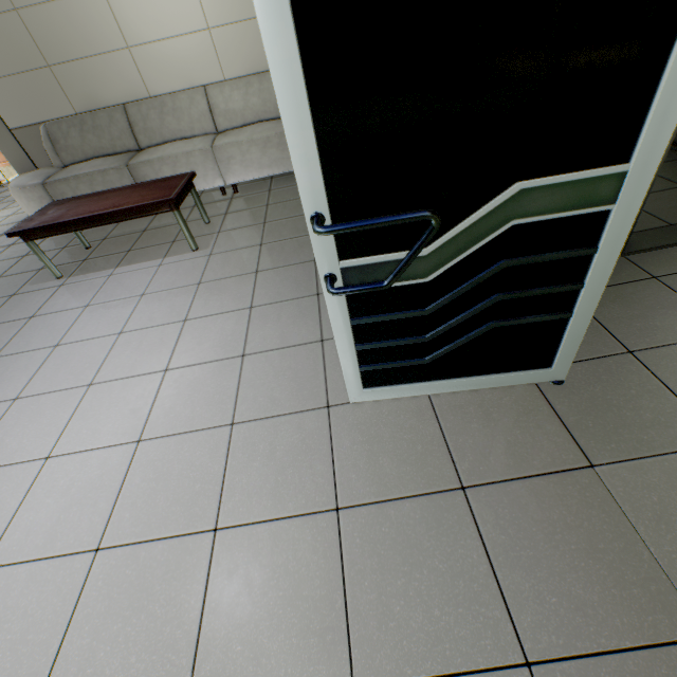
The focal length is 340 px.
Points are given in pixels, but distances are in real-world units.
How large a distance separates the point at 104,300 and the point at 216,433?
6.64 feet

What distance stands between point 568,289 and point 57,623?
2.22m

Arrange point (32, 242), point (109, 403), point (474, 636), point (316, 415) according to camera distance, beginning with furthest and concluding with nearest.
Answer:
point (32, 242) > point (109, 403) > point (316, 415) > point (474, 636)

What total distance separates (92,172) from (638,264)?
5487 mm

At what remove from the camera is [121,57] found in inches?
161

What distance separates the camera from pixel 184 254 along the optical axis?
11.0 ft

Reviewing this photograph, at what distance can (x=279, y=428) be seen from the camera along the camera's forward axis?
1.67m

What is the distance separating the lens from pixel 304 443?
1.58 metres

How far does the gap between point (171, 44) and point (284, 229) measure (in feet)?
9.55

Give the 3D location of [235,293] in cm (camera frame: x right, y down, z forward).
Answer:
(-81, -35, 265)

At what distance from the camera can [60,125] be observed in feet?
14.3

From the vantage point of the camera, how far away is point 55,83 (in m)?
4.20

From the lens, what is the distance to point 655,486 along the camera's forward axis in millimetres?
1220

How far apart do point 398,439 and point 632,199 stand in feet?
3.87

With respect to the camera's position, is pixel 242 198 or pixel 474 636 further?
pixel 242 198

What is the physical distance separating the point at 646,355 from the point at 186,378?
2.44m

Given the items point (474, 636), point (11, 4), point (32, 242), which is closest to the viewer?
point (474, 636)

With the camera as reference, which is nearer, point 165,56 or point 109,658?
point 109,658

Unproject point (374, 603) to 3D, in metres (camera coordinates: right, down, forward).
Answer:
(0.12, 0.87, 1.11)

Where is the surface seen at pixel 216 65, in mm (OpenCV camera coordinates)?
(-1527, -3417, 4230)

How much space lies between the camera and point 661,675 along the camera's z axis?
90 centimetres

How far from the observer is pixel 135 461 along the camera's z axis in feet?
5.48

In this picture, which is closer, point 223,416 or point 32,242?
point 223,416
